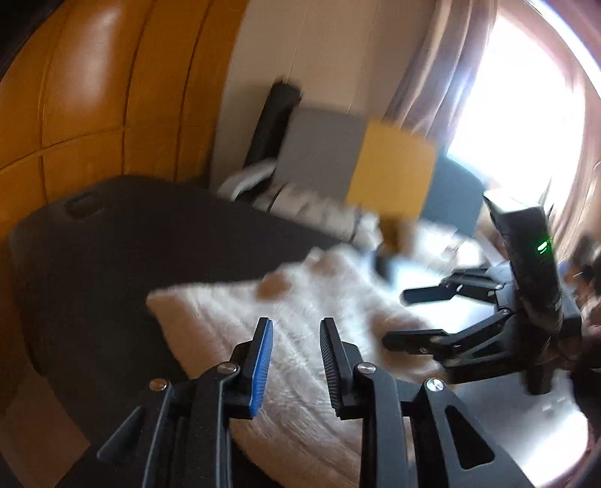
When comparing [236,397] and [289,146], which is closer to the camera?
[236,397]

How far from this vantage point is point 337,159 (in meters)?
1.02

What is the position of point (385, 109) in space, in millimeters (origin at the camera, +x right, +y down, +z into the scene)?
(514, -879, 1048)

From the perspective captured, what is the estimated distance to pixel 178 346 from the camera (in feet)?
0.55

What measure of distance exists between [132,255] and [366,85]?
1.40 metres

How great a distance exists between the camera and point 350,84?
1.02 metres

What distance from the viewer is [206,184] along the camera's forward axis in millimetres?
1470

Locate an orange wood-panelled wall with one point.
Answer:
[94, 94]

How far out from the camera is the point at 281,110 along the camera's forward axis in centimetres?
103.1

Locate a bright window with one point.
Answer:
(526, 113)

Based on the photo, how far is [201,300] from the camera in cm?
19.3

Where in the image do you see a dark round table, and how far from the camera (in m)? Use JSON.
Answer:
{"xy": [113, 244], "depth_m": 0.331}

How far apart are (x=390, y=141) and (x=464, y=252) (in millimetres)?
638

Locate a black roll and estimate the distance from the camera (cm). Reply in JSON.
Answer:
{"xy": [274, 120], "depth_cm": 105.2}

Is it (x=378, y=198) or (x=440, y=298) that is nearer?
(x=440, y=298)

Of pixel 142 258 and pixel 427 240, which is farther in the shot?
pixel 427 240

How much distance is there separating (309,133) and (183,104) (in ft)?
2.31

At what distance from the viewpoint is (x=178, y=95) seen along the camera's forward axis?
2.739ft

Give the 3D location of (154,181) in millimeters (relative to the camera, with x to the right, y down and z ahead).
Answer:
(-466, -267, 623)

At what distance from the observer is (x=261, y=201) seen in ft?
2.85

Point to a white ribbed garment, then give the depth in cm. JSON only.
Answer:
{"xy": [225, 319], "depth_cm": 17.4}

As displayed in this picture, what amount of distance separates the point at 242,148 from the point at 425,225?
1.18 meters
